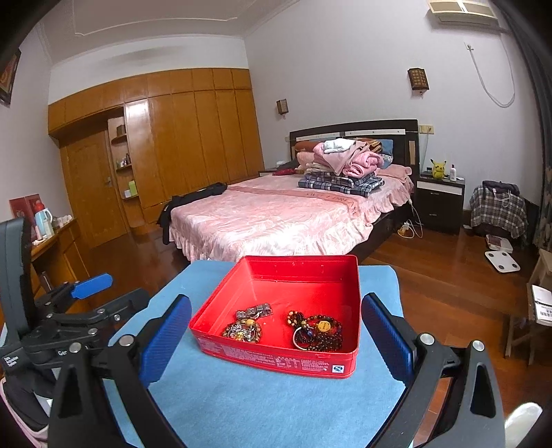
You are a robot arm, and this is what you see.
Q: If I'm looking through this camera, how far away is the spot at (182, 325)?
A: 3.7in
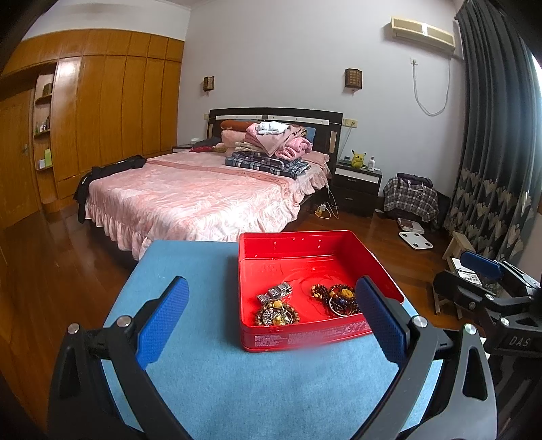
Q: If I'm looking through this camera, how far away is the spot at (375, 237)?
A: 64.8in
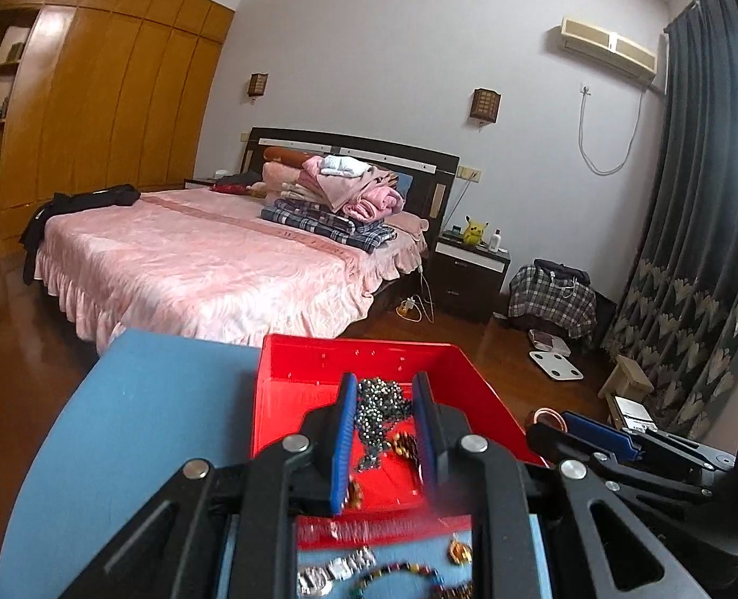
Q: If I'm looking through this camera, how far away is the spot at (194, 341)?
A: 16.7in
